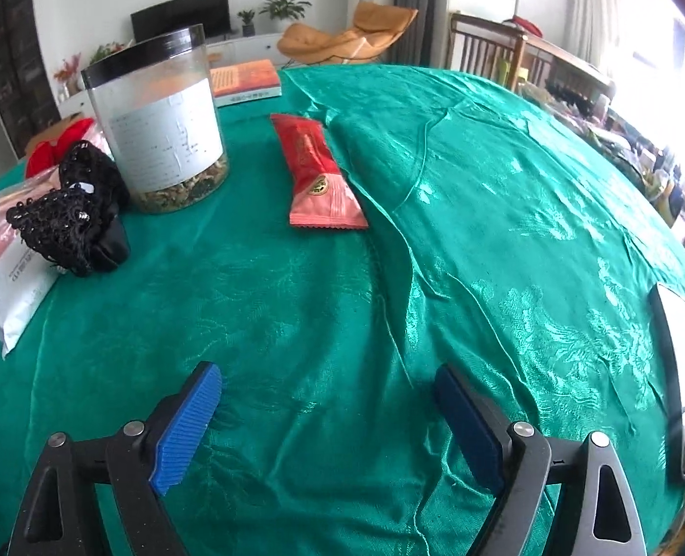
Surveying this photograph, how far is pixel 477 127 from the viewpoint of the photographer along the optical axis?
0.935 ft

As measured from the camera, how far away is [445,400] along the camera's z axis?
99mm

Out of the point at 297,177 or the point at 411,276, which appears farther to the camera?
the point at 297,177

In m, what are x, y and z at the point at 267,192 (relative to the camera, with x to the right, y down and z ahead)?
(-0.048, -0.056, 0.187)

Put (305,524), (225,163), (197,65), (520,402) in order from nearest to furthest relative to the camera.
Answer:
(305,524) → (520,402) → (197,65) → (225,163)

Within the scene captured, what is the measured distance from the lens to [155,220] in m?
0.171

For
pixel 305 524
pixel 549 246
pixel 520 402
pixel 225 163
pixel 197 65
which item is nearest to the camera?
pixel 305 524

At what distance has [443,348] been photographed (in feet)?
0.399

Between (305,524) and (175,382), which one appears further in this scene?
(175,382)

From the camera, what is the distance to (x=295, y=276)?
14.4 centimetres

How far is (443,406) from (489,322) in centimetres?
5.1

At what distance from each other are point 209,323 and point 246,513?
0.273 ft

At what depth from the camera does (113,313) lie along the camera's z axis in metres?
0.125

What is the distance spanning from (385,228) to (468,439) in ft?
0.362

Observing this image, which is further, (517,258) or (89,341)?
(517,258)

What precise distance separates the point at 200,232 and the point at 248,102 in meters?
0.233

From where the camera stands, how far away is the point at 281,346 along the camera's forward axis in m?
0.121

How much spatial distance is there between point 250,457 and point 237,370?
0.119 ft

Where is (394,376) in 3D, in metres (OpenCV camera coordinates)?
(0.021, 0.038, 0.113)

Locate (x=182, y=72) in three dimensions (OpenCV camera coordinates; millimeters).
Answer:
(-86, -116, 121)

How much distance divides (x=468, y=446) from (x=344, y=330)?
0.227 feet

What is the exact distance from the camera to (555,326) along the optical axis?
0.428ft

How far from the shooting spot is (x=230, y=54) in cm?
185.9
